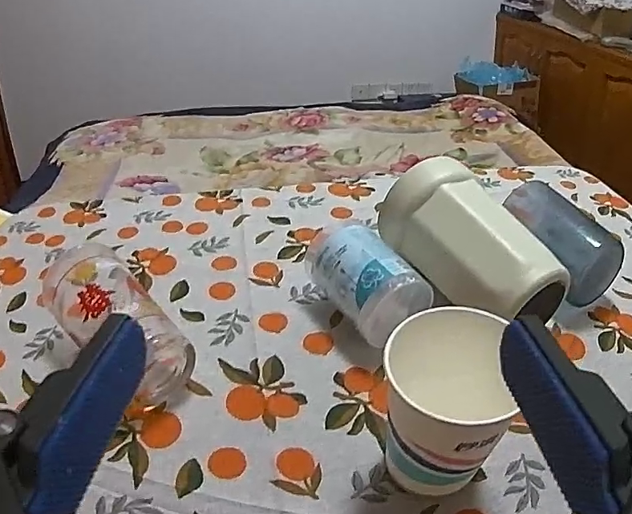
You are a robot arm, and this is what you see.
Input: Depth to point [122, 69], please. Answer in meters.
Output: Approximately 1.98 metres
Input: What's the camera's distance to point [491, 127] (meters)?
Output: Approximately 1.33 metres
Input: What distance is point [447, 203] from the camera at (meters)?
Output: Approximately 0.33 metres
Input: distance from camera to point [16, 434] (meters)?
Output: Approximately 0.07 metres
